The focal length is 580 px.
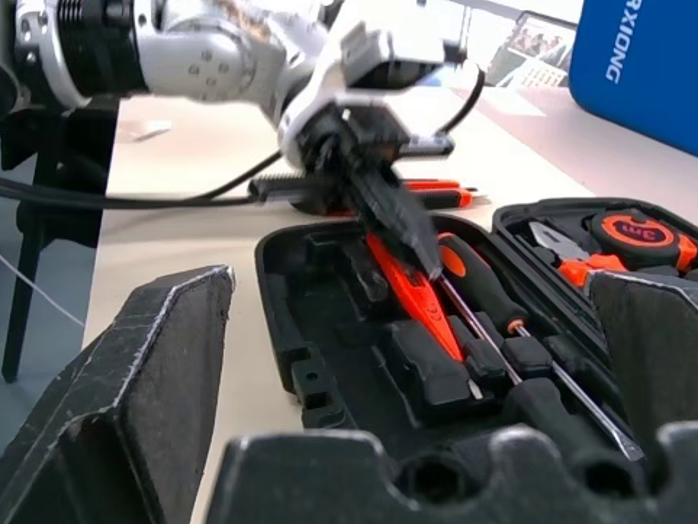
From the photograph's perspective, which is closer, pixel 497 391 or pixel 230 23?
pixel 497 391

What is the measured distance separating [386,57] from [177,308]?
0.223 m

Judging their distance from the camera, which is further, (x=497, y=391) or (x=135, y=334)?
(x=497, y=391)

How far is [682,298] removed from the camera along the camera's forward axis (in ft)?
0.240

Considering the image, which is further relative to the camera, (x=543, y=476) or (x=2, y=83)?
(x=2, y=83)

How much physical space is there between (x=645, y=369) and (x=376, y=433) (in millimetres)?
157

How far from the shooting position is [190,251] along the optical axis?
0.348m

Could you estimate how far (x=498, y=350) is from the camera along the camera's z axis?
0.865 ft

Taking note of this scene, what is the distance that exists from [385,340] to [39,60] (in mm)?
244

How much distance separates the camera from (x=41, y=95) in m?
0.332

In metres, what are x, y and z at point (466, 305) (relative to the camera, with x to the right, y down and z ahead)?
(0.061, 0.022, 0.291)

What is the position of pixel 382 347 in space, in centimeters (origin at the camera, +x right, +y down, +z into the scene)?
(1.6, 4.0, 27.0)

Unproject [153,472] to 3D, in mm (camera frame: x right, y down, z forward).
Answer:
(-22, 24, 66)

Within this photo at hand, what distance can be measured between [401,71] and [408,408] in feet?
0.530

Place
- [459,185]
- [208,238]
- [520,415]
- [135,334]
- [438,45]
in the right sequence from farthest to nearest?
[459,185], [208,238], [438,45], [520,415], [135,334]

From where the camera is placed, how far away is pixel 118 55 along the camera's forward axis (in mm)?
325

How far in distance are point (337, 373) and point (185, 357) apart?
0.184 m

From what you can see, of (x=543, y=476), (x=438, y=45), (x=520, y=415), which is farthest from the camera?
(x=438, y=45)

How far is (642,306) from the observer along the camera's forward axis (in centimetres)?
8.4

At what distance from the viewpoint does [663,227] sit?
14.80 inches

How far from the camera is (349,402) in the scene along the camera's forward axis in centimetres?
24.2

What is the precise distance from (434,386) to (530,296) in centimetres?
9.2

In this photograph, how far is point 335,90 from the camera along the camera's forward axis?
310mm
